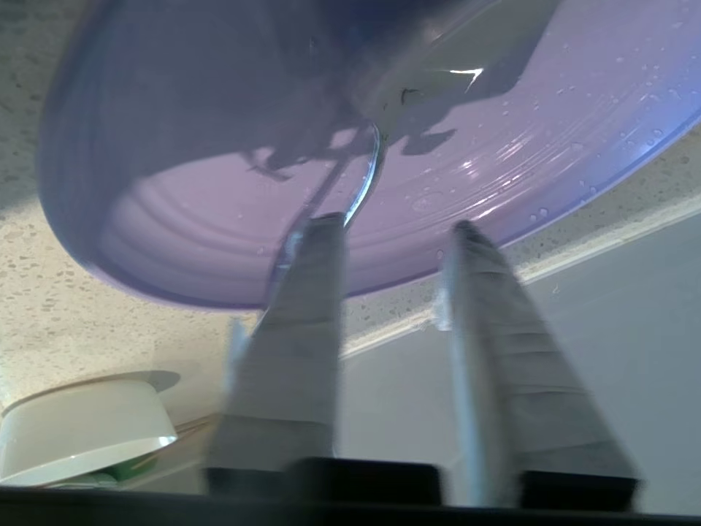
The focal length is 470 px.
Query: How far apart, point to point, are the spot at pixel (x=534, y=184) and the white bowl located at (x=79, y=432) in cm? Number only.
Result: 28.6
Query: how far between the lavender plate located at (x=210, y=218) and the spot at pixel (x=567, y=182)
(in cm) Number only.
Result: 13.8
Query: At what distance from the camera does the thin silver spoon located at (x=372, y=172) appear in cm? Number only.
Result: 16.0
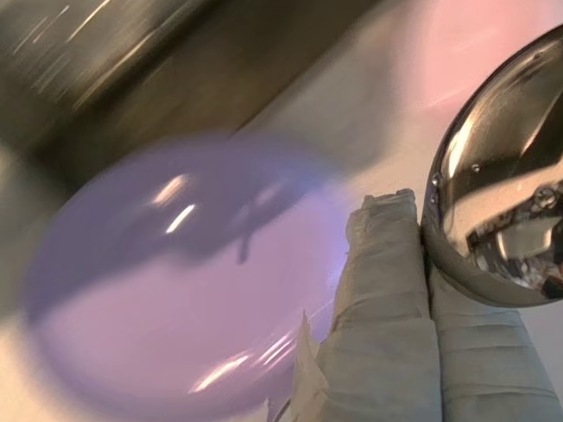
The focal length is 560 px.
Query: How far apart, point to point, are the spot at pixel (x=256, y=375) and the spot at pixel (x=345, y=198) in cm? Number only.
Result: 13.5
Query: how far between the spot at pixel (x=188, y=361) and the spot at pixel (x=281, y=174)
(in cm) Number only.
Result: 13.1
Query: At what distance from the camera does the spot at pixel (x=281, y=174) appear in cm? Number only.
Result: 34.0
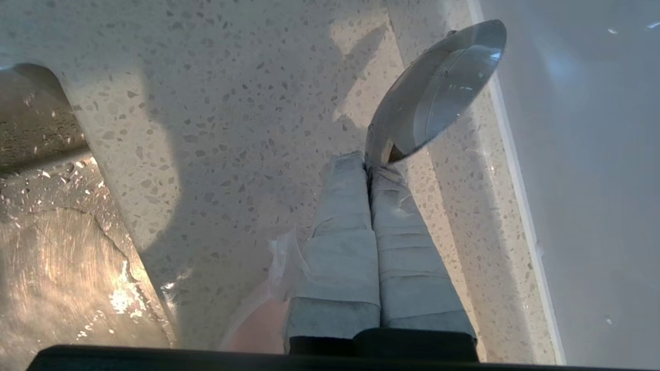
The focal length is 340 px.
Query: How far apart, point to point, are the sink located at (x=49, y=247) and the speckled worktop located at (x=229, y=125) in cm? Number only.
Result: 28.0
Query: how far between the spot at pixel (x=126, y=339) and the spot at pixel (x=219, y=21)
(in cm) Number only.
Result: 33.0
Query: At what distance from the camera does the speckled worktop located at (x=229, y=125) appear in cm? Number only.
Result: 15.8
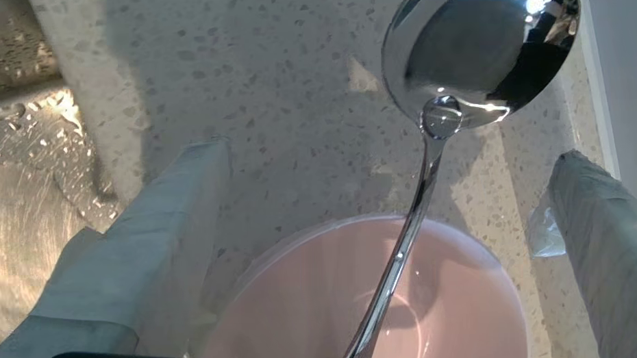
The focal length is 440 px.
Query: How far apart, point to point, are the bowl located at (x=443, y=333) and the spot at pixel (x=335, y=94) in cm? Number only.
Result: 10.8
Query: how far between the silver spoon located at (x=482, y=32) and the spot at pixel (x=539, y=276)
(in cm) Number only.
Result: 14.2
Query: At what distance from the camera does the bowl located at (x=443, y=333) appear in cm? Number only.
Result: 18.0
